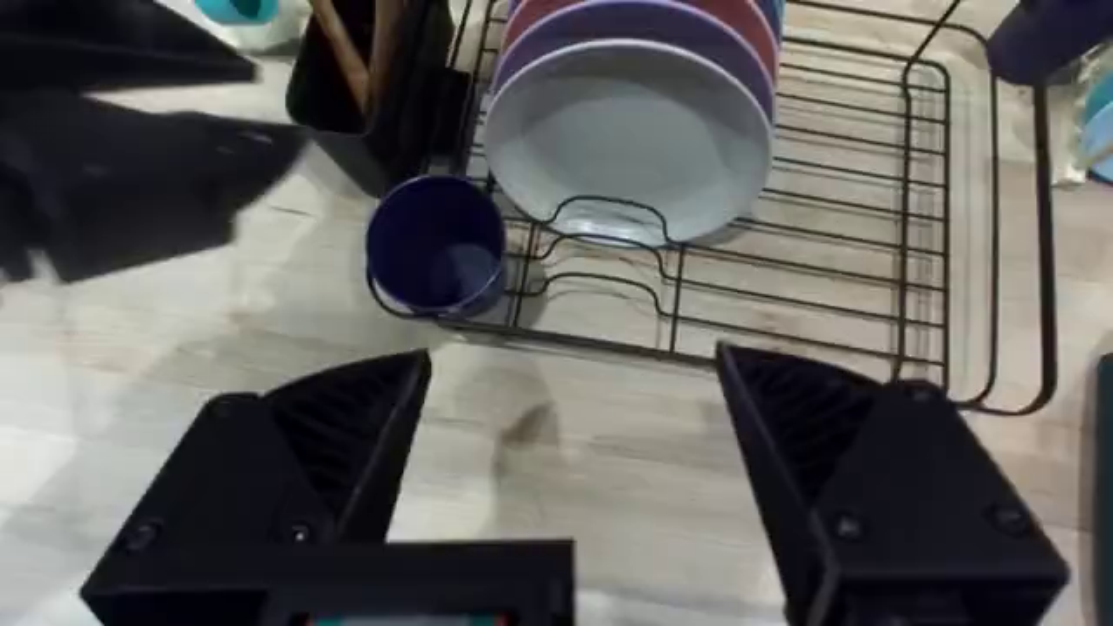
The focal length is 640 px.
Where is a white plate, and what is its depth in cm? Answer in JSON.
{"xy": [623, 122], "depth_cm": 38.5}
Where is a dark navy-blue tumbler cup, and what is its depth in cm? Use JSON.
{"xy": [435, 232], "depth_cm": 41.2}
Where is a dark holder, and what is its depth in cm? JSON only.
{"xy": [379, 145], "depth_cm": 36.6}
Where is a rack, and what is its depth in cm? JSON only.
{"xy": [856, 279], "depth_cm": 46.8}
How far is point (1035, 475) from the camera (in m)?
0.439
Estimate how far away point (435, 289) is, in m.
0.436
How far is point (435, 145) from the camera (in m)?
0.450
